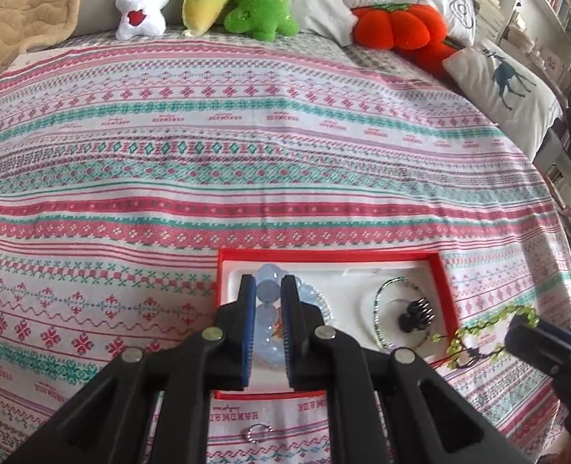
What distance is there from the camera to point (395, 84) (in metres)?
0.40

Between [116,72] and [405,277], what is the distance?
1.426ft

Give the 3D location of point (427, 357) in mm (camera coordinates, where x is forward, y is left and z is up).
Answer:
(161, -110, -97)

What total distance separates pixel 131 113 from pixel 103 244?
0.625 ft

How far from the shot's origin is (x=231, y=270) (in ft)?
0.55

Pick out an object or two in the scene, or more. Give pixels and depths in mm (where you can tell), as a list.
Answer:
- small metal ring [256,434]
- orange pumpkin cushion [398,30]: 519 mm
- thin beaded bangle [380,311]
- red tray [328,254]: 180 mm
- pale blue bead bracelet [267,311]
- green bead bracelet [486,331]

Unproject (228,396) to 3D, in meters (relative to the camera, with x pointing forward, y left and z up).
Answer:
(0.122, 0.030, -0.092)

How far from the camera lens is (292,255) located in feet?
0.58

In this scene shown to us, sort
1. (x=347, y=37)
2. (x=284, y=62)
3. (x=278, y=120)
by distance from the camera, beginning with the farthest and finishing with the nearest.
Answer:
(x=347, y=37) → (x=284, y=62) → (x=278, y=120)

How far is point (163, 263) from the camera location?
0.639 feet

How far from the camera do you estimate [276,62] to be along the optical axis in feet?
1.09

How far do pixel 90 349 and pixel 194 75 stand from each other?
342 mm

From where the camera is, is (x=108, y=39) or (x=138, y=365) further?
(x=108, y=39)

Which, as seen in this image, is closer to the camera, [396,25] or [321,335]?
[321,335]

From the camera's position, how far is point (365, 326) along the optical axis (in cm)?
17.4

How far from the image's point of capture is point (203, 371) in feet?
0.21

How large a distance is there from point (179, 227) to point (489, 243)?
40.5 centimetres

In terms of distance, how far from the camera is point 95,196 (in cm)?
19.6
